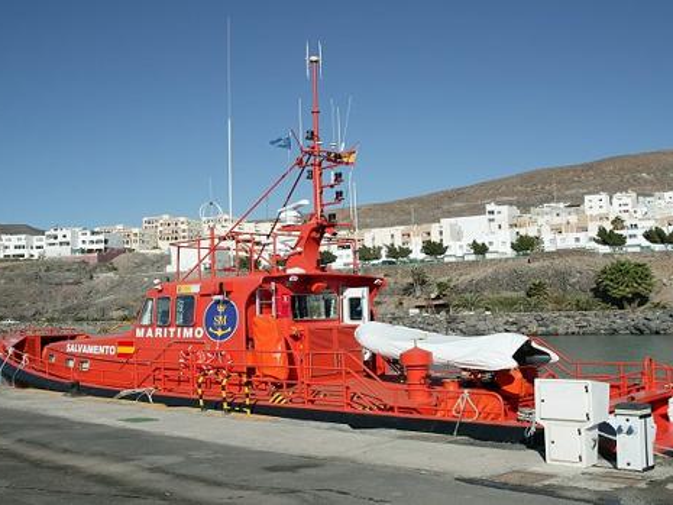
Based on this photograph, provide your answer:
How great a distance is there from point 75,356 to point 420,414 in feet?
32.4

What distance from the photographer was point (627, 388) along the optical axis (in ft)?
42.6

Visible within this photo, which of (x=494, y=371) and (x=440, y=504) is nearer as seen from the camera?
(x=440, y=504)

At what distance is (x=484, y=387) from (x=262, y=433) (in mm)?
3666

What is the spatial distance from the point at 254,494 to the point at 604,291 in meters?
69.2

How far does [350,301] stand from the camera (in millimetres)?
15422

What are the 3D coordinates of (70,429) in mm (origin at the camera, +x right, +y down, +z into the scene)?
(-4092, 2714, 12022)

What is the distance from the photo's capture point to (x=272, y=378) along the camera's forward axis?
46.3ft

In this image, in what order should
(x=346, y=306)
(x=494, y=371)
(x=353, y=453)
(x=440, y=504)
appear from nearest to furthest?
(x=440, y=504), (x=353, y=453), (x=494, y=371), (x=346, y=306)

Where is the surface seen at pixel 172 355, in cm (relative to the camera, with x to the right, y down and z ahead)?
(-330, 208, 1586)

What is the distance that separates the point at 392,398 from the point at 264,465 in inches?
144

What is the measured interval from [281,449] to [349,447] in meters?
0.89

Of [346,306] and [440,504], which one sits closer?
[440,504]

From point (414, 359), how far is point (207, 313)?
477 centimetres

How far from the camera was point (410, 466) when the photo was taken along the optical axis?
9.12 m

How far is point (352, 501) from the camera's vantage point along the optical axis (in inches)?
293

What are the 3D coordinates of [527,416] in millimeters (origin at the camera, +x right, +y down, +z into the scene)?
(2636, 2260, 10999)

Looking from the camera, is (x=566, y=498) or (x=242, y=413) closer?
(x=566, y=498)

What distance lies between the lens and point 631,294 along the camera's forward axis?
228ft

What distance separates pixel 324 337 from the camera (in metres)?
14.5

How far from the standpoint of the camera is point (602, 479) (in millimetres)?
8362

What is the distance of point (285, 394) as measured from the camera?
44.4 ft

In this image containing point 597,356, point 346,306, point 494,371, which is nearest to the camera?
point 494,371
